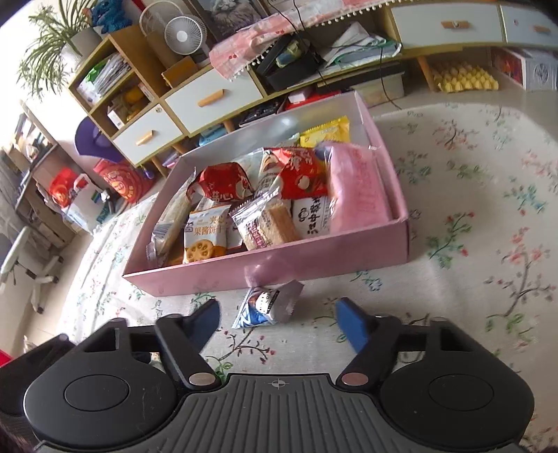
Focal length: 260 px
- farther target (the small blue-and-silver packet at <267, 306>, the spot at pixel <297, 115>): The spot at pixel <297, 115>.
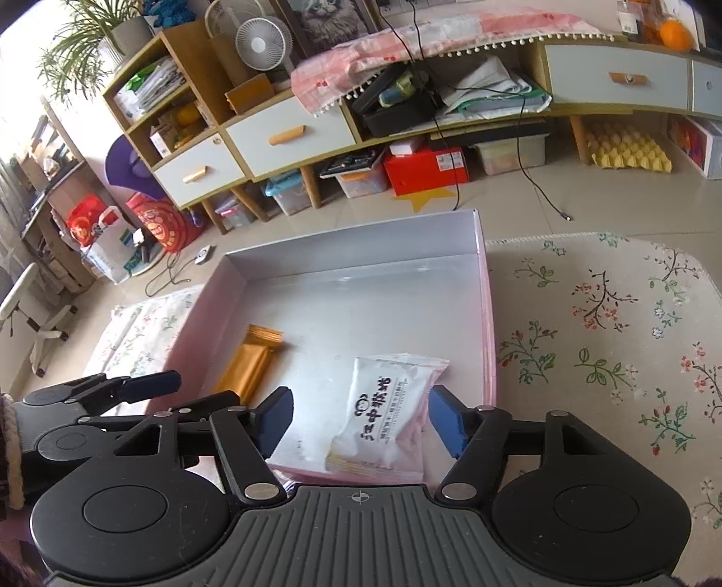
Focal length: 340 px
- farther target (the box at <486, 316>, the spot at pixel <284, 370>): The spot at pixel <284, 370>.
